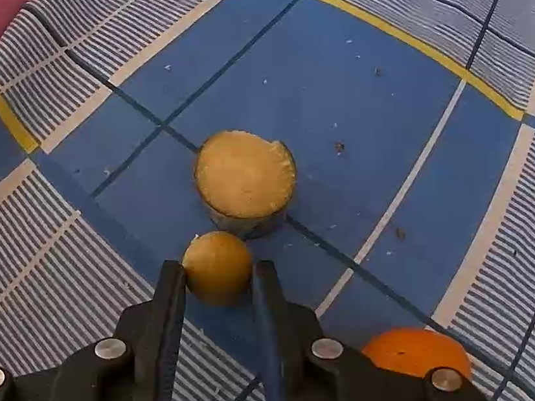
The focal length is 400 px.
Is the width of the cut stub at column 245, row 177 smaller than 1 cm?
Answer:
nope
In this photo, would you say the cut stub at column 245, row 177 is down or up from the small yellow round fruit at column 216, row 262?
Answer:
up
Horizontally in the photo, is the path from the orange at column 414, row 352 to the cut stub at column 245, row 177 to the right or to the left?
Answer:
left
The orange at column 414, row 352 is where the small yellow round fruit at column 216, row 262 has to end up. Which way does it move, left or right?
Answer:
right
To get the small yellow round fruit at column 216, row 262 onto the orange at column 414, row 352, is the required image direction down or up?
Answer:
down
